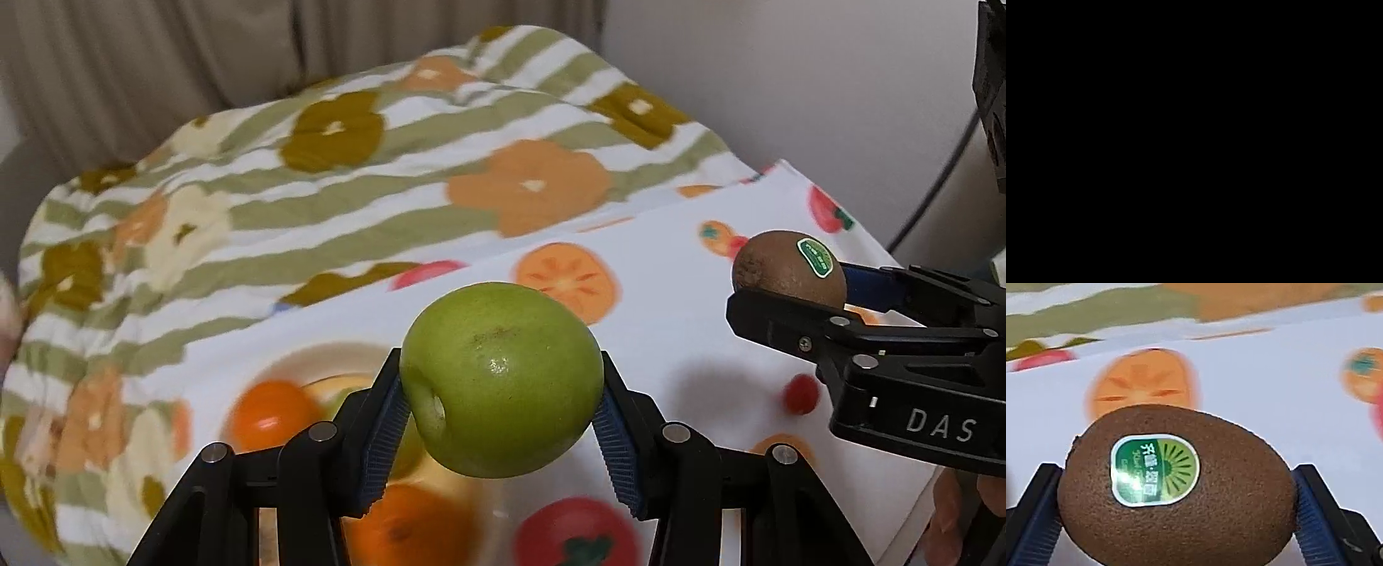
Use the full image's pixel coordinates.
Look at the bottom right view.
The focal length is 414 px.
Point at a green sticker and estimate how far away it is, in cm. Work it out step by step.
Pixel: (1154, 458)
Edge pixels: (1110, 473), (1200, 467)
Size in the image = sqrt((1200 - 1110)**2 + (473 - 467)**2) = 90 px
True size ~ 2.1 cm
Depth = focal length * true size / size in the image = 414 * 2.1 / 90 = 9.7 cm
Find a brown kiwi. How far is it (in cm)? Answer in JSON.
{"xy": [1176, 496], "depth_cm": 8.9}
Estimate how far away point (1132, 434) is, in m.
0.10
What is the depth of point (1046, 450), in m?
0.29
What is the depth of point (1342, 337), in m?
0.30
